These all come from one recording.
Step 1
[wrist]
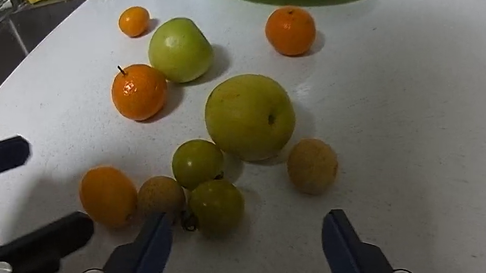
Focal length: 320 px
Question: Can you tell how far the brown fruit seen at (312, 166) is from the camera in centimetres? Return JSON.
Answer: {"answer_cm": 16.0}

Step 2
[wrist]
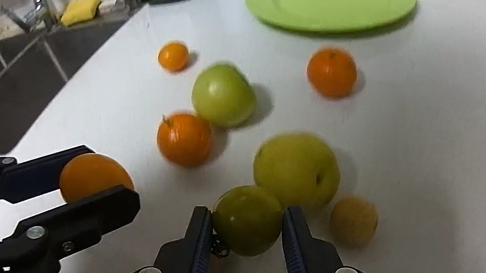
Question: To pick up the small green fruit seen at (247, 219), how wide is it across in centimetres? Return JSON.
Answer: {"answer_cm": 2.7}

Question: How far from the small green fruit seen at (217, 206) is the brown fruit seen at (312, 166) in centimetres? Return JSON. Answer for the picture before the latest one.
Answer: {"answer_cm": 5.2}

